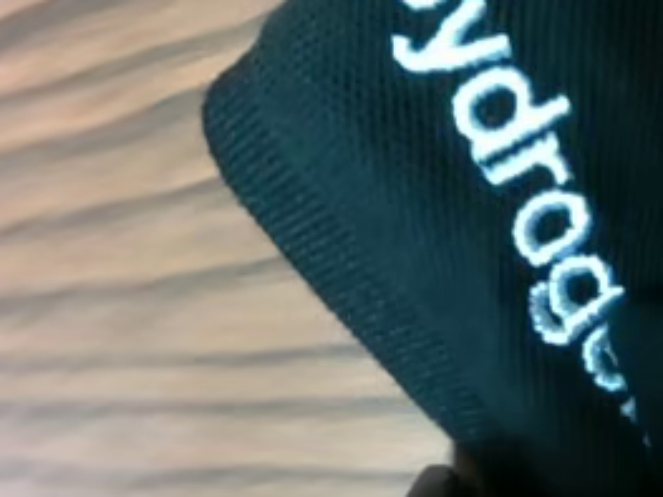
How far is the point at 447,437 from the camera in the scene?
3.78 inches

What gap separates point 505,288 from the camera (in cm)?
7.9

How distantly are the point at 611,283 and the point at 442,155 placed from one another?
2.0 centimetres

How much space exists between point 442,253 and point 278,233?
20mm

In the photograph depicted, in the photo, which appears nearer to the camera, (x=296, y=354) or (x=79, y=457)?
(x=296, y=354)

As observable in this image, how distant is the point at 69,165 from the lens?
0.387 ft

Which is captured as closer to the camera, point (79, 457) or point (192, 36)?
point (192, 36)

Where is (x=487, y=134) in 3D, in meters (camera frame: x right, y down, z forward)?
(0.014, -0.010, 0.073)

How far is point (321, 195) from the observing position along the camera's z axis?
85 millimetres

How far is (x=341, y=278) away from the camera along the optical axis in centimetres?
8.9

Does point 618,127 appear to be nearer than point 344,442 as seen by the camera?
Yes

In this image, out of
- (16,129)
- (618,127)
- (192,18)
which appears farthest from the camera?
(16,129)

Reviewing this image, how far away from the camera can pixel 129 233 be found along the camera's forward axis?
0.379ft

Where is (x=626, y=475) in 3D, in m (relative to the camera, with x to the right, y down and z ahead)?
(0.030, 0.023, 0.081)

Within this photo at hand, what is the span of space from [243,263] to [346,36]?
0.039 meters

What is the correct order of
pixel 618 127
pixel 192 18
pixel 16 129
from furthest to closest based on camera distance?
pixel 16 129, pixel 192 18, pixel 618 127

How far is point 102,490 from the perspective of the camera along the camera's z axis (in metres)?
0.140

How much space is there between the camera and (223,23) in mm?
95

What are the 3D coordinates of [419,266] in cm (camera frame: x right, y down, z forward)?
(0.9, 0.2, 8.2)

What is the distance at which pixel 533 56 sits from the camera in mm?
69

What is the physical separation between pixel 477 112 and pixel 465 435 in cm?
3.6

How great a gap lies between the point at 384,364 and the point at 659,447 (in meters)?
0.031
